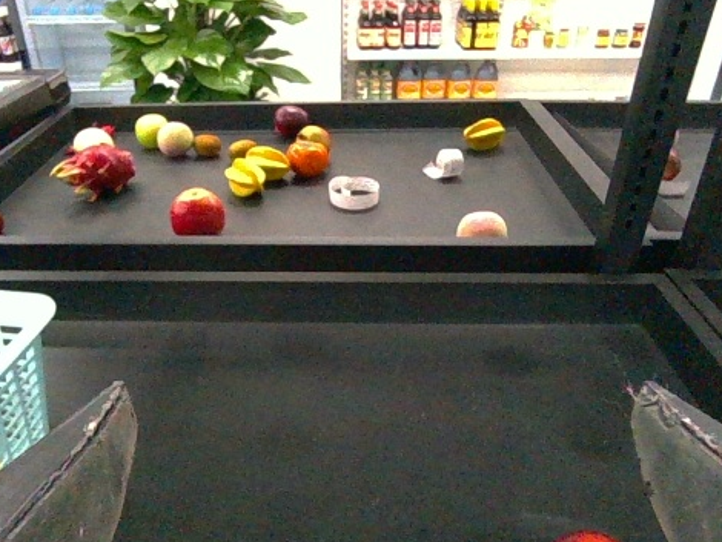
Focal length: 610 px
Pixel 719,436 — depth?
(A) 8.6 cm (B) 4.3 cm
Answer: A
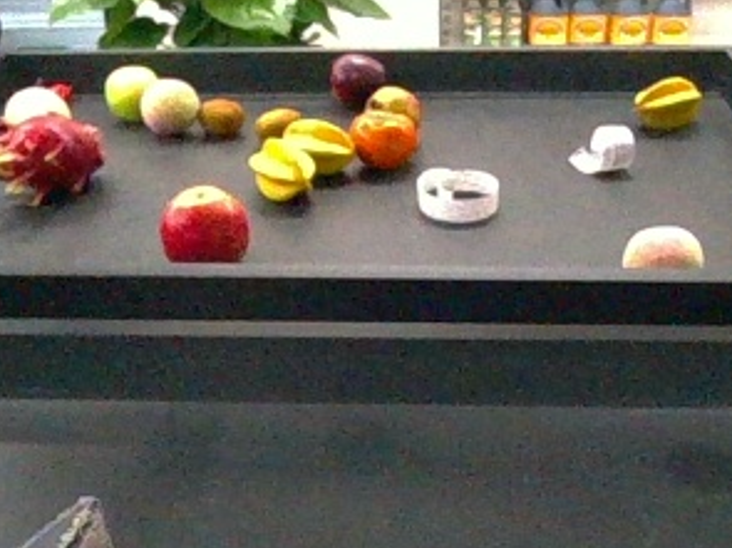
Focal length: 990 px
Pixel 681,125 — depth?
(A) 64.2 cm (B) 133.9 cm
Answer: B
